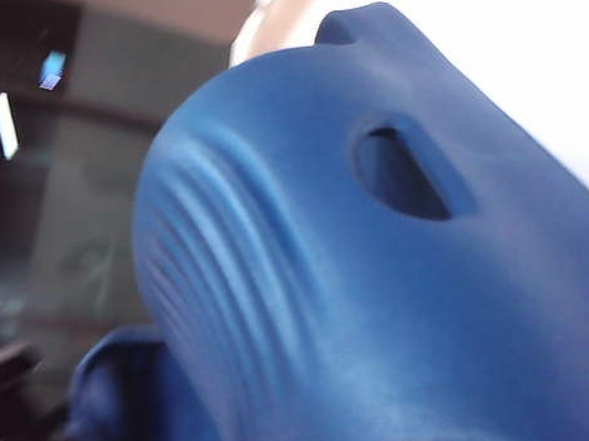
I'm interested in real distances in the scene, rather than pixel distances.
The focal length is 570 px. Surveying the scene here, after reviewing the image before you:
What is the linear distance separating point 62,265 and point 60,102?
802 millimetres

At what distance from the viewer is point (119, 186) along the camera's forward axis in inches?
115.74

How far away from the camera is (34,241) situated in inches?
109.21

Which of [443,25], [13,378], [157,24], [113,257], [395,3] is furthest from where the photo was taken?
[113,257]

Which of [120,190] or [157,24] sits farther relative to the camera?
[120,190]

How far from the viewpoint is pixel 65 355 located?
8.919ft

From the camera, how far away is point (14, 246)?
2744 millimetres

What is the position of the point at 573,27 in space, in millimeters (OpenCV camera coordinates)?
(113, -79, 234)

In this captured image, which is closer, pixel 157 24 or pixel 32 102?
pixel 157 24

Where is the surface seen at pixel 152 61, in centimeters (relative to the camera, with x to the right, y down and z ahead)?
(-75.1, -84.2, 313.1)

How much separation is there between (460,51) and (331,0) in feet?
0.858

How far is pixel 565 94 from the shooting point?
23.2 centimetres

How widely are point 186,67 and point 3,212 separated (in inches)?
46.73

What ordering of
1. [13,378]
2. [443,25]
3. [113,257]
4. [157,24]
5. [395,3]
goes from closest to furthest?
[443,25] → [395,3] → [13,378] → [157,24] → [113,257]

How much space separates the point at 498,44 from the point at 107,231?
110.02 inches

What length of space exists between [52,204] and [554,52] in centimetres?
288.1

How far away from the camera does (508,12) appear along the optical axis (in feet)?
0.910

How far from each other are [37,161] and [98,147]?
0.934 feet

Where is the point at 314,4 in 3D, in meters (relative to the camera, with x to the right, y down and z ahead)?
(0.021, -0.217, 0.589)

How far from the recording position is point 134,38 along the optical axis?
3.128 metres

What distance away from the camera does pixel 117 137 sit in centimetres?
298.4

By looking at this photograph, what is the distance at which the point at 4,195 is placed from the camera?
2.775 m
